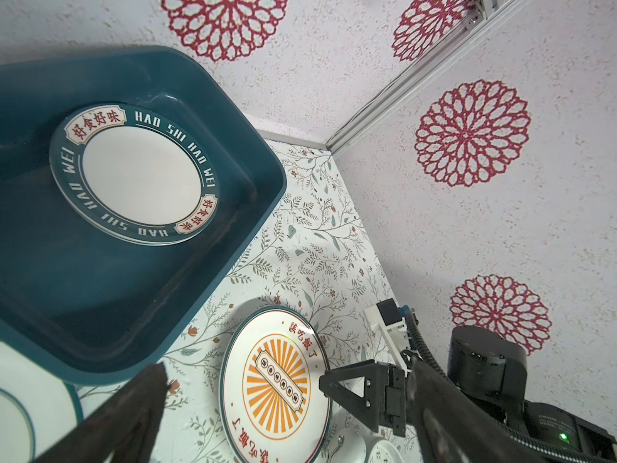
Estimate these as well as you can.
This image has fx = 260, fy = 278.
Operator: If you counted objects on each side of the photo's vertical midline, which side's count, left or right, would include the teal-lettered plate at 134,176? Return JSON.
Robot: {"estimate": "left"}
Operator: Suppose the teal-lettered plate at 134,176 gets bumped leftward in the photo. Does that move it toward the centre? Return JSON.
Robot: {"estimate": "no"}
Operator: Say someone nudges the dark teal plastic bin at 19,240 straight toward the middle of the picture. Would it slide right or left? Return JSON.
Robot: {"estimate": "right"}
Operator: To drag the dark teal plastic bin at 19,240 away from the centre of the photo, which way should it be pulled, left or right? Return JSON.
Robot: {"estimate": "left"}
